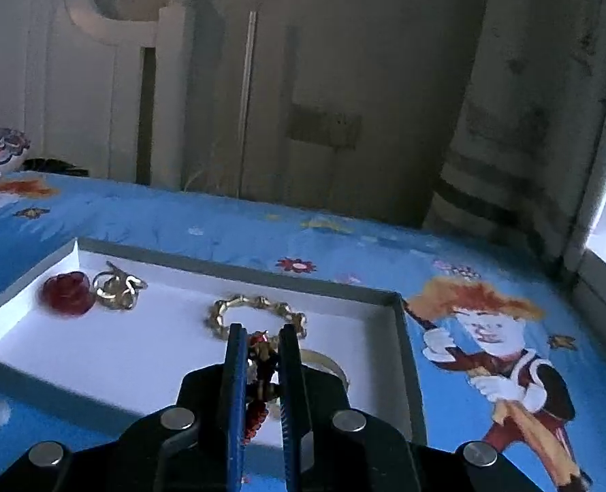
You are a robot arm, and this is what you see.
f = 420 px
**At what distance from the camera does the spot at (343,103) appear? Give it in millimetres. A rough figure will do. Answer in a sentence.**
The estimated depth of the spot at (343,103) from the camera is 966 mm.

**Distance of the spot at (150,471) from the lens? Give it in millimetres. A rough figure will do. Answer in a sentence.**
In this image, the depth of the spot at (150,471) is roughly 60 mm.

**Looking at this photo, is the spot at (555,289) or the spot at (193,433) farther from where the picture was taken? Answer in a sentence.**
From the camera's viewpoint, the farther of the spot at (555,289) and the spot at (193,433) is the spot at (555,289).

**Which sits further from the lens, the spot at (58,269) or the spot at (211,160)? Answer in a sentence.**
Comparing the spot at (211,160) with the spot at (58,269), the object at greater depth is the spot at (211,160).

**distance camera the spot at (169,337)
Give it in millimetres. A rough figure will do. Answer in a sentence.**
The camera depth at the spot at (169,337) is 295 mm.

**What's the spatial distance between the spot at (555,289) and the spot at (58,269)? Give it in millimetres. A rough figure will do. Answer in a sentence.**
The spot at (555,289) and the spot at (58,269) sit about 567 mm from each other.

